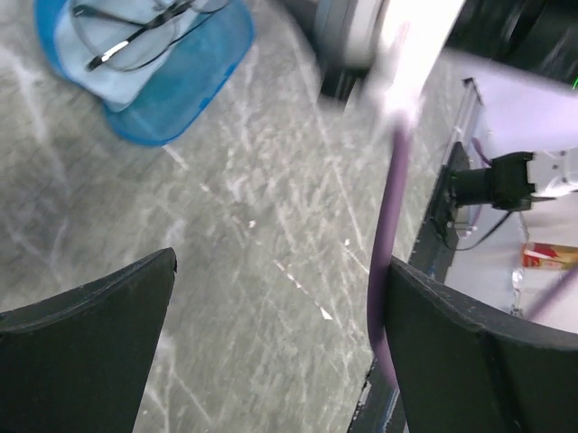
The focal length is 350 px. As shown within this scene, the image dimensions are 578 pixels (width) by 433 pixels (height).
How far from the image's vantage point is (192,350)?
0.273 m

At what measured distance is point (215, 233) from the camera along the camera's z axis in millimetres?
293

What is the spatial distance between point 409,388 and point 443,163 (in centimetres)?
59.2

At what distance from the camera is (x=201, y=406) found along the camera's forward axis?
0.905 feet

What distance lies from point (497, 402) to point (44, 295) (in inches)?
9.17

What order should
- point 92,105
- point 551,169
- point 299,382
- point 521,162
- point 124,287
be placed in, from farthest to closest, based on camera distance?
point 521,162 > point 551,169 > point 299,382 > point 92,105 > point 124,287

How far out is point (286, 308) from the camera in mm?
345

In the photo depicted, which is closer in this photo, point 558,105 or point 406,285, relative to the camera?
point 406,285

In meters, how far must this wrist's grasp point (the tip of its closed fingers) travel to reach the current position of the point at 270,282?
0.187

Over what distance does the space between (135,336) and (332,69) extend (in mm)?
117

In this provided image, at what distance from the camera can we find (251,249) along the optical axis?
0.318 m

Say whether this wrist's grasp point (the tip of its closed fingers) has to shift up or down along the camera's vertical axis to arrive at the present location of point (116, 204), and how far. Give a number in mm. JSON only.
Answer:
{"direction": "up", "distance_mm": 28}

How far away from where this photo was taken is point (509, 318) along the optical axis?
83 mm

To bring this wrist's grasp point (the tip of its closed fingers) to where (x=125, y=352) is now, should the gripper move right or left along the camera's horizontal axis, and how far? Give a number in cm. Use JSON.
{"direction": "left", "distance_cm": 4.3}

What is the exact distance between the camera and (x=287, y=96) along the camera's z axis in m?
0.359

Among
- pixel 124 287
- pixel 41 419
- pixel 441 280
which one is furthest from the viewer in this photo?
pixel 441 280

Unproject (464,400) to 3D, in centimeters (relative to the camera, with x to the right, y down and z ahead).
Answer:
(3.8, 3.9, 7.4)

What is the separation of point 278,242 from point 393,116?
22.4 cm

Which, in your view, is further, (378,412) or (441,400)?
(378,412)

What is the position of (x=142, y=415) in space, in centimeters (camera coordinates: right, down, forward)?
(-10.1, 13.7, 24.3)

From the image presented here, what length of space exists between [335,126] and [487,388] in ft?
1.227

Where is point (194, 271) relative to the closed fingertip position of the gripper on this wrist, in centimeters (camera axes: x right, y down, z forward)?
(-6.7, 2.3, 12.8)

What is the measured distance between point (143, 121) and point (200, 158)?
0.167 feet

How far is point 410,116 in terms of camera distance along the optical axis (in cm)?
13.2

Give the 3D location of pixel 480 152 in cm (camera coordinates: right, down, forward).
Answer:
(41.6, -14.5, 76.0)

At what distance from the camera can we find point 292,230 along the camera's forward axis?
1.164ft

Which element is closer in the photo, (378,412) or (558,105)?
(378,412)
